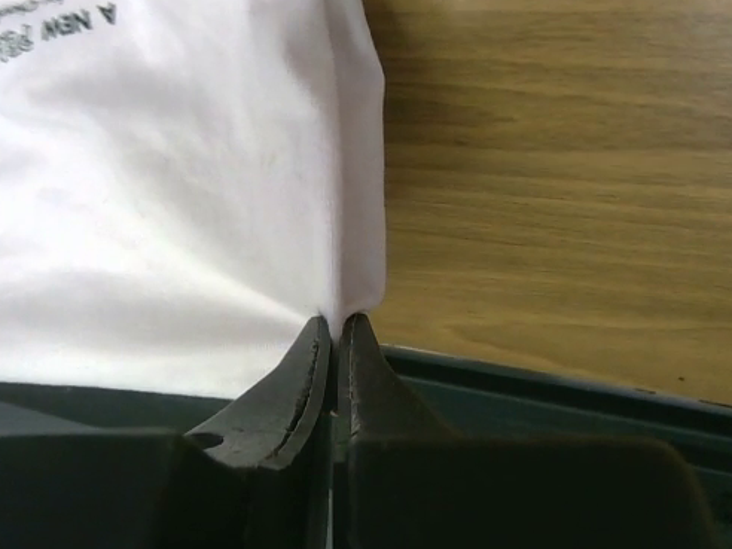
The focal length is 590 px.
Work out which of the spot at column 487, row 344 and the spot at column 241, row 280 is closer to the camera. Tell me briefly.
=> Going with the spot at column 241, row 280.
Give me the depth of the spot at column 97, row 331. [centimetres] Roughly is fine. Tell me briefly.
=> Its depth is about 22 centimeters.
What is the depth value of the spot at column 418, row 296 in centimetres? Roughly is fine. Tell me briefly.
=> The depth is 23 centimeters.
Let me know the depth of the spot at column 212, row 201. [centimetres] Roughly is fine. Tell me briefly.
=> I'd say 18 centimeters.
Where along the depth axis is the spot at column 11, row 262, counting from the camera in centimetres? Roughly is fine. Tell me briefly.
=> Close to 22 centimeters.
Compute the depth of the spot at column 2, row 216 in camera coordinates. [centimetres] Roughly is fine. Tell me briefly.
=> 22 centimeters from the camera.
